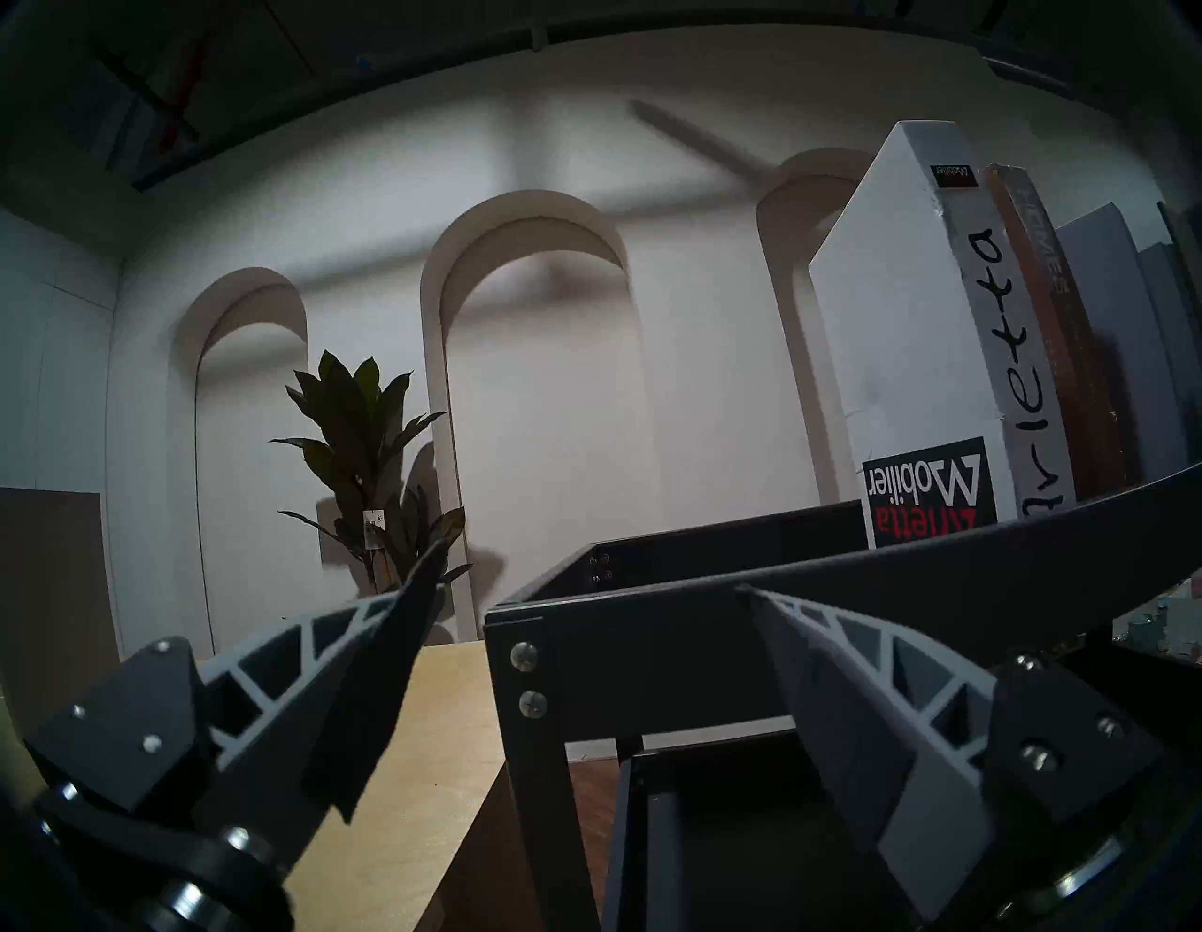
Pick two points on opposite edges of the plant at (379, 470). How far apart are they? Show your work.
Real size ≈ 68.5 cm
Edge pixels: (293, 400), (458, 535)
Size in pixels = √((458 - 293)² + (535 - 400)²) = 213 px
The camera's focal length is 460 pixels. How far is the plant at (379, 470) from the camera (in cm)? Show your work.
Distance = focal length · real size / size in pixels = 460 · 68.5 / 213 = 147.9 cm
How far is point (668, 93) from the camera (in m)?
1.698
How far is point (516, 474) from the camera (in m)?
1.780
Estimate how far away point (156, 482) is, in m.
1.682
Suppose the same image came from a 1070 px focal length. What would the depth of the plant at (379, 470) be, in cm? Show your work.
Distance = focal length · real size / size in pixels = 1070 · 68.5 / 213 = 344.1 cm
